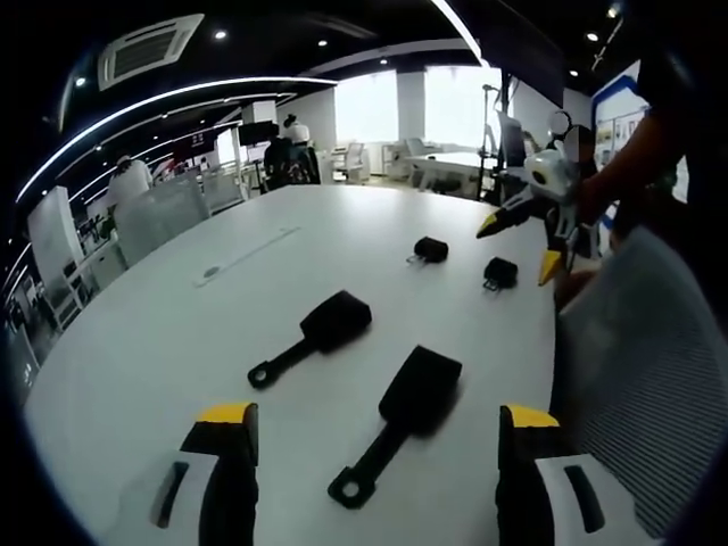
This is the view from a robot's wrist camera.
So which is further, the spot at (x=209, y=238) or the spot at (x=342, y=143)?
The spot at (x=342, y=143).
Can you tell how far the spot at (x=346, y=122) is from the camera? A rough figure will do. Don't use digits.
Four hundred fifteen centimetres.
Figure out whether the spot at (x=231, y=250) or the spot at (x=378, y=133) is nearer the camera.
The spot at (x=231, y=250).
